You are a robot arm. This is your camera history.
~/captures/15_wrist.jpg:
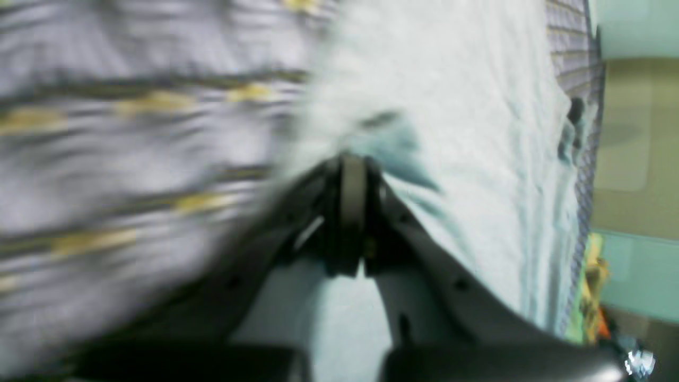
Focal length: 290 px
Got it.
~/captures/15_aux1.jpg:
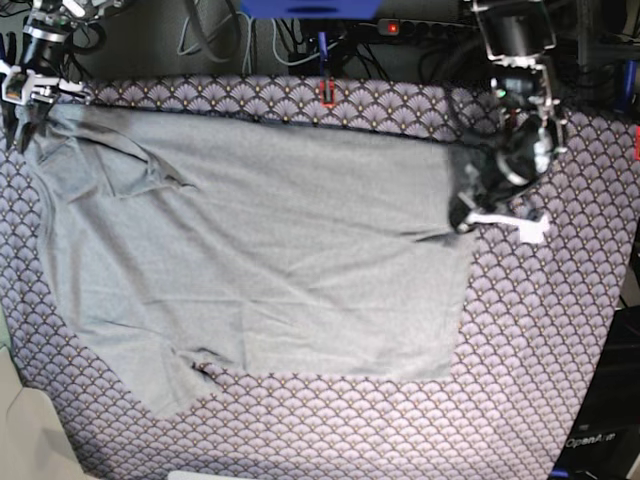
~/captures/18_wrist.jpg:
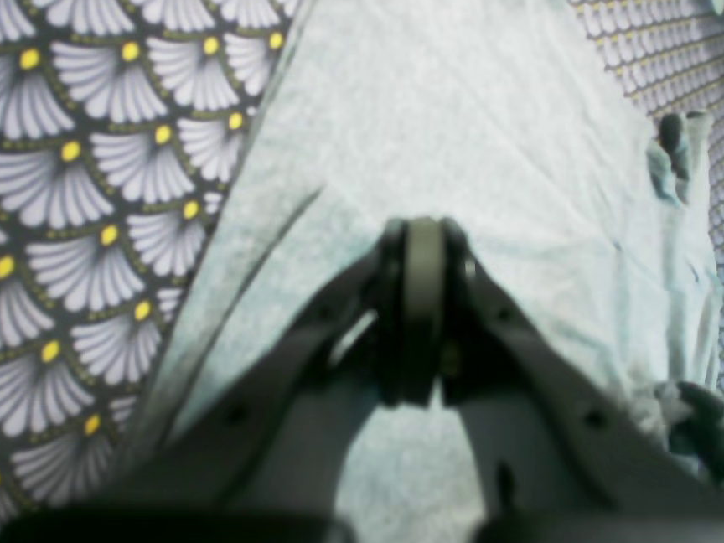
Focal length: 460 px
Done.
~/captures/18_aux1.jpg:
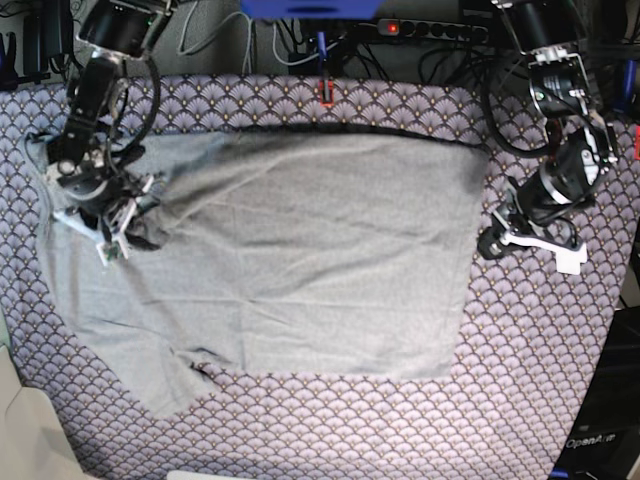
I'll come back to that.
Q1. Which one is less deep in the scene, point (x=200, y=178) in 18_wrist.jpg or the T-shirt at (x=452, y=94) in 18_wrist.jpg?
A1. point (x=200, y=178) in 18_wrist.jpg

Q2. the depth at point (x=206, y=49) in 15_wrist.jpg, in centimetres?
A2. 7.2 centimetres

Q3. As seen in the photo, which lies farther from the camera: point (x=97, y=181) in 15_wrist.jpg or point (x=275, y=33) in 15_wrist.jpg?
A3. point (x=275, y=33) in 15_wrist.jpg

